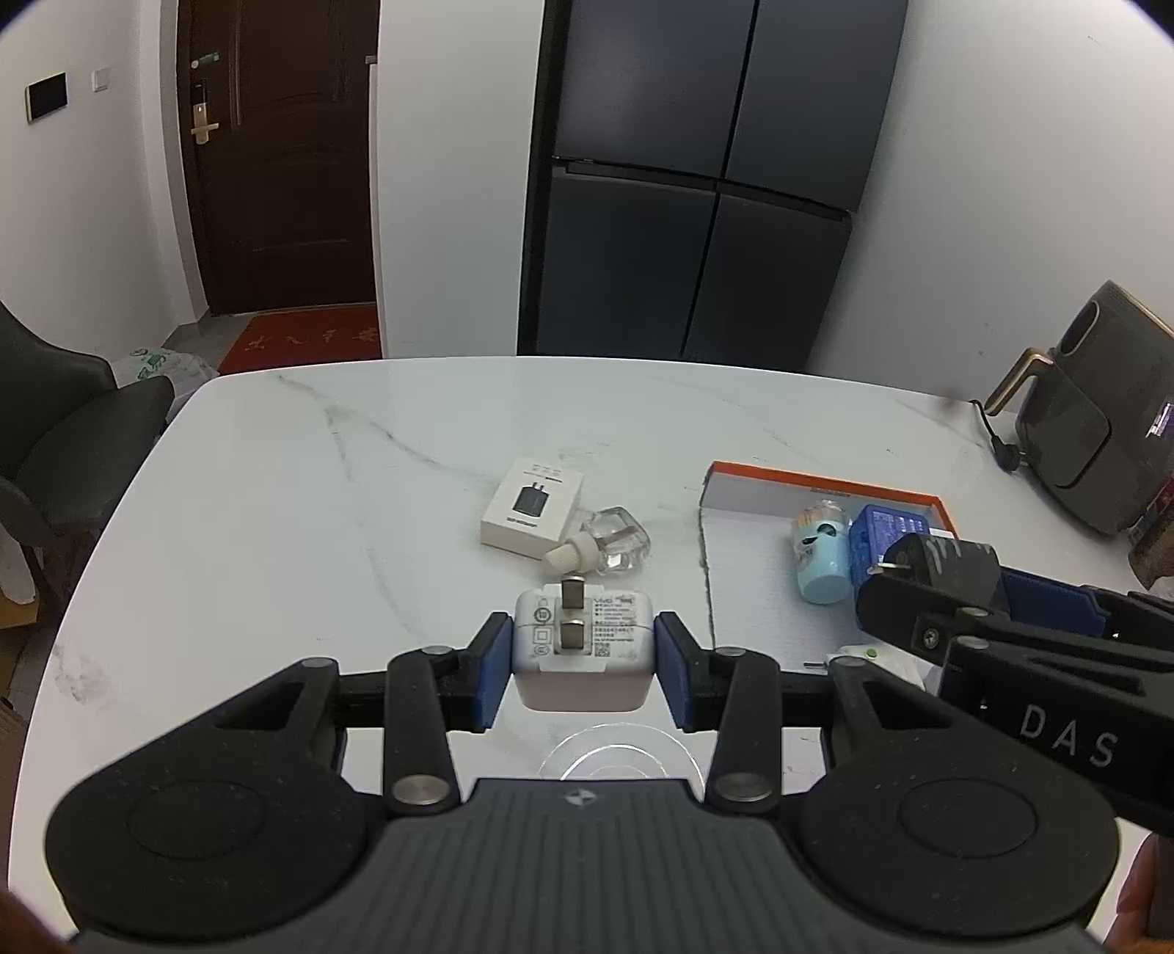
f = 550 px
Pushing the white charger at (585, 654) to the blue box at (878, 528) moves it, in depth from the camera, farther
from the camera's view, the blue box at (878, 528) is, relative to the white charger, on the right.
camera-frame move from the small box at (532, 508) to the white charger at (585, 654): 37 millimeters to the right, 37 millimeters down and 251 millimeters back
